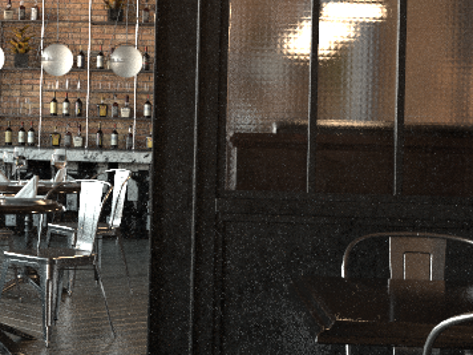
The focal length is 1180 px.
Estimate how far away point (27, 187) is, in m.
6.182
